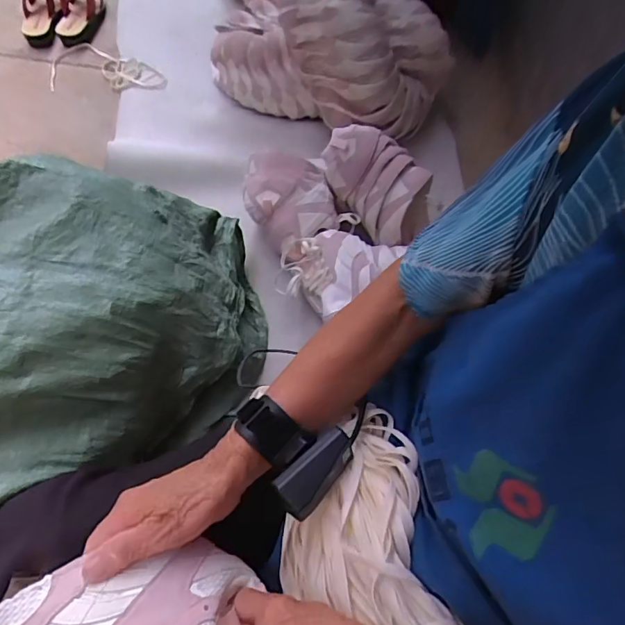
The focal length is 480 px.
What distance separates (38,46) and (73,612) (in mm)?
1424

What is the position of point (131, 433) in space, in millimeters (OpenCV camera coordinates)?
(-246, 165, 651)

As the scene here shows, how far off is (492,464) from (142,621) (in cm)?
25.1

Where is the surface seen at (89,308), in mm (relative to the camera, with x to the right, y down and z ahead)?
(-282, -5, 606)

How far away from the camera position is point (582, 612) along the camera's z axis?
0.269 m

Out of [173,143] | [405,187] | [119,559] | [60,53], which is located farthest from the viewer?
[60,53]

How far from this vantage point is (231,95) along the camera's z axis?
3.958ft

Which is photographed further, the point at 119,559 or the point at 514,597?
the point at 119,559

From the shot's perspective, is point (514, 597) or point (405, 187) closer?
point (514, 597)

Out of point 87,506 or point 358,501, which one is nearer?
point 358,501

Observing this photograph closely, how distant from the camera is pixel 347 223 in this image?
931 millimetres

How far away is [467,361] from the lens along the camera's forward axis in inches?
12.81

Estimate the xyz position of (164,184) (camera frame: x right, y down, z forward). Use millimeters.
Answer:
(-351, -304, 1135)

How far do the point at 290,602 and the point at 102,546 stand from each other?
0.137 metres

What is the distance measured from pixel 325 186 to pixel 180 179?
1.347ft

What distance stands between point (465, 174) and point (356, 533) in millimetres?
1094

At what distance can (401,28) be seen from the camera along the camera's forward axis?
1078 mm

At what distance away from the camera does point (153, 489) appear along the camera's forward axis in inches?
13.88

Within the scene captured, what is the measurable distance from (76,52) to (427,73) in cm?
91.4

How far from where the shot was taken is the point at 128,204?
69.4cm

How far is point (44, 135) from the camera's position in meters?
1.120

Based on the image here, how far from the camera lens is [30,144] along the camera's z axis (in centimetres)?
111.0

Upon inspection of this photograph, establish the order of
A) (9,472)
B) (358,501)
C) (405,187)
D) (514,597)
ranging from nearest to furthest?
(514,597) < (358,501) < (9,472) < (405,187)
